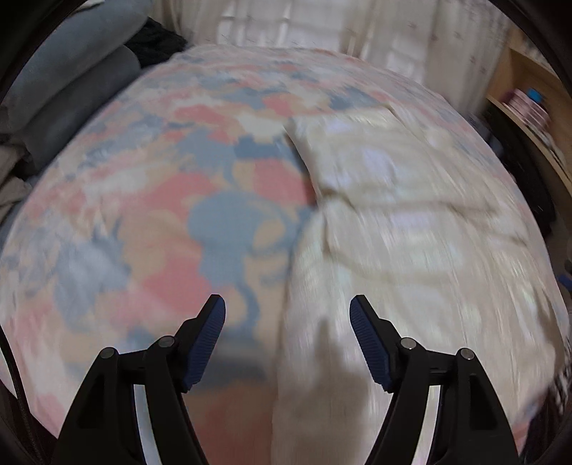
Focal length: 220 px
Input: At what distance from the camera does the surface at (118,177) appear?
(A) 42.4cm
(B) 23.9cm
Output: (B)
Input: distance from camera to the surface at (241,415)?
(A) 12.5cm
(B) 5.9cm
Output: (A)
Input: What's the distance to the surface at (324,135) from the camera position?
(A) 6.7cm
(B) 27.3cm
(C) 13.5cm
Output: (B)
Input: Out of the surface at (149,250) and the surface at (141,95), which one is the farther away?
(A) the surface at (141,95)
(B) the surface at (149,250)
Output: (A)
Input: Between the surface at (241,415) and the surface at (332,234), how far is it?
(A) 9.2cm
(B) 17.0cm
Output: (B)
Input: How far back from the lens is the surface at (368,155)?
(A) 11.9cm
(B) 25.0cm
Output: (B)
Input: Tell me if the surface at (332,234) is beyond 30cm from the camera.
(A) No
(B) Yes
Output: (A)
